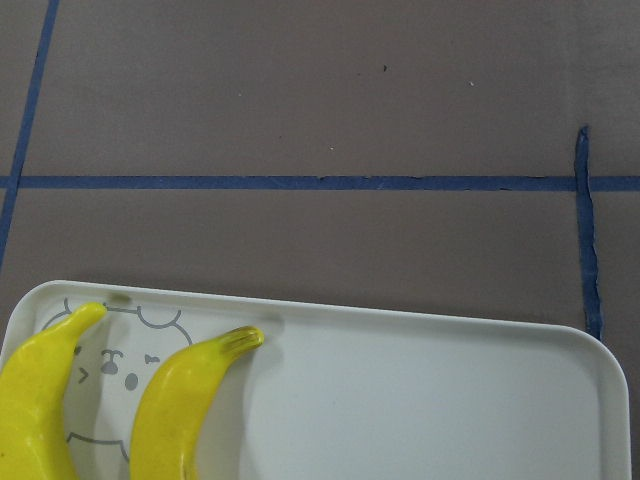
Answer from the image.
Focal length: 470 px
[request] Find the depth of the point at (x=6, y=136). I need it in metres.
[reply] 0.366 m
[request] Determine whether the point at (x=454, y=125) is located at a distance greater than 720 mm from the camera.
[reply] No
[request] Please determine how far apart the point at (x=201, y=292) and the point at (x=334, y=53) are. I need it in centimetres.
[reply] 19.5 cm
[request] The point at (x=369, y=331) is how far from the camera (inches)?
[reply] 11.3 in
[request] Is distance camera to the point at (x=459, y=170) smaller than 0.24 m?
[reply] No
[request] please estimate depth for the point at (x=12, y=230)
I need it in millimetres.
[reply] 345 mm
